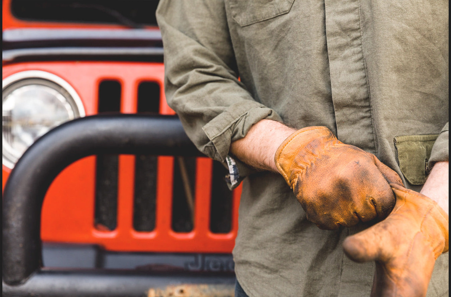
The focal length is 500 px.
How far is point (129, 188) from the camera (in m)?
1.035
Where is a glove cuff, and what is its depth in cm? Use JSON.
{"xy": [298, 145], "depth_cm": 67.0}
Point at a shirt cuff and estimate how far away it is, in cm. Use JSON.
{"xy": [233, 126], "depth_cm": 73.8}
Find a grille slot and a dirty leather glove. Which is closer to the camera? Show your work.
Grille slot: pixel (146, 165), depth ≈ 109.9 cm
Dirty leather glove: pixel (335, 178), depth ≈ 63.7 cm
Compare the depths: 63.7 < 109.9
Answer: dirty leather glove
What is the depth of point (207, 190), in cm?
103.7
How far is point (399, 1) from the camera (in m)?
0.681
